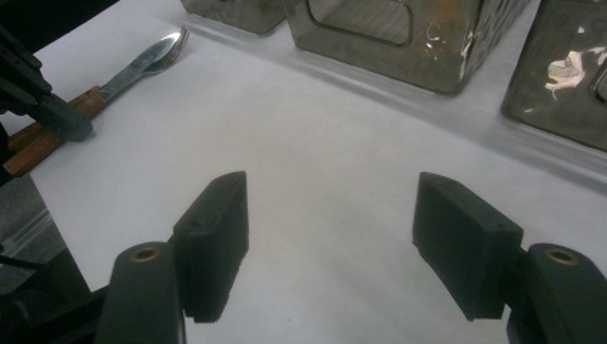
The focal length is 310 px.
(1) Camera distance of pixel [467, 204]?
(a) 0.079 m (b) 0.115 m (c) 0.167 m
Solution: (a) 0.079 m
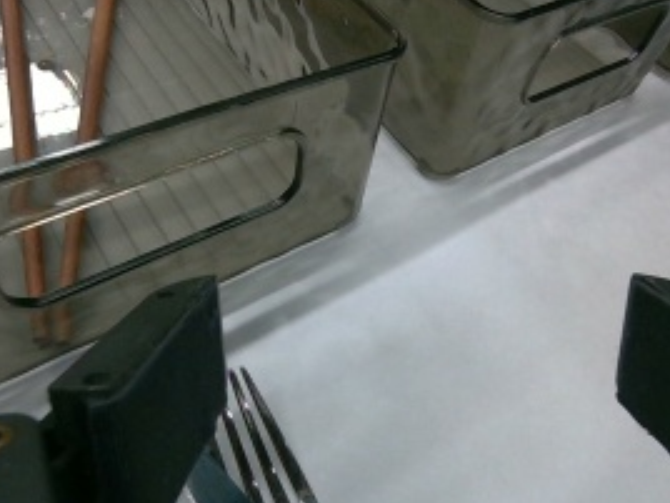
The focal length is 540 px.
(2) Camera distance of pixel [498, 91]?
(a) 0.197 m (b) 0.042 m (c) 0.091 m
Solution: (a) 0.197 m
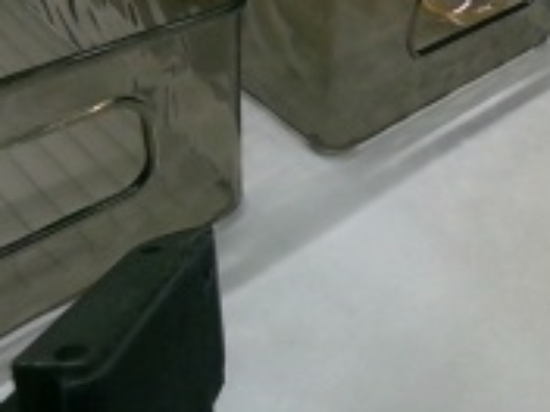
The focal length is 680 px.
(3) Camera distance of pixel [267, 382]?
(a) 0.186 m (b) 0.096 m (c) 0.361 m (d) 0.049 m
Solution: (a) 0.186 m
